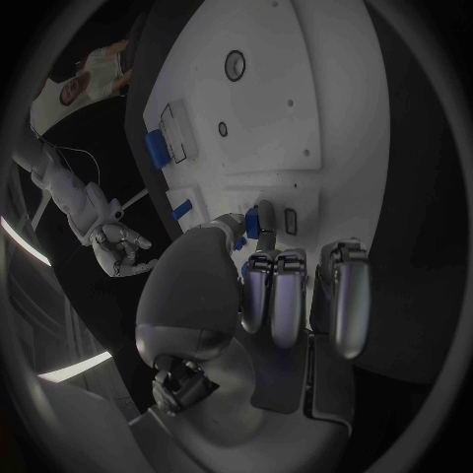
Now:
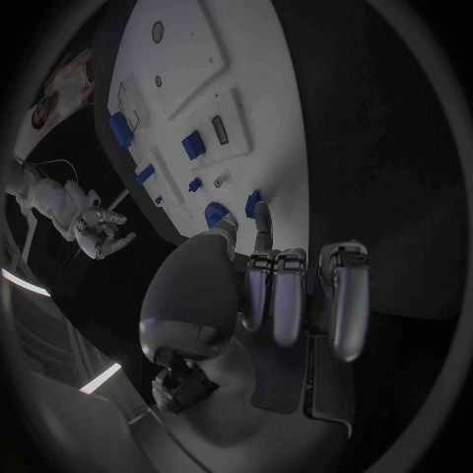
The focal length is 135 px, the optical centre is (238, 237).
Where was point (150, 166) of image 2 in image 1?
[188, 201]
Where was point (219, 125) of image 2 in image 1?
[291, 218]
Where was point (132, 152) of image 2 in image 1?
[166, 174]
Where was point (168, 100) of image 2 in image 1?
[233, 157]
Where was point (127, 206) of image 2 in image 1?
[144, 205]
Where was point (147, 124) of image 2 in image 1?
[192, 159]
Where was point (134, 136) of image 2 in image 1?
[173, 163]
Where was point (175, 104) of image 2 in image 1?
[241, 167]
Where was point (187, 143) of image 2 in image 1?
[252, 221]
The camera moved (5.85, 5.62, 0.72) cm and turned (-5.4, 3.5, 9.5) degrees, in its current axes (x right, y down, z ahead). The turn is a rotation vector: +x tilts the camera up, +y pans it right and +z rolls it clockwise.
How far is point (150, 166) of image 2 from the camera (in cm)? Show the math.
Same point in image 1: (188, 201)
Lens distortion: too large to triangulate
Estimated depth ≈ 21.8 cm
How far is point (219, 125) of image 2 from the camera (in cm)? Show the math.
Same point in image 1: (291, 218)
Lens distortion: too large to triangulate
Estimated depth ≈ 11.7 cm
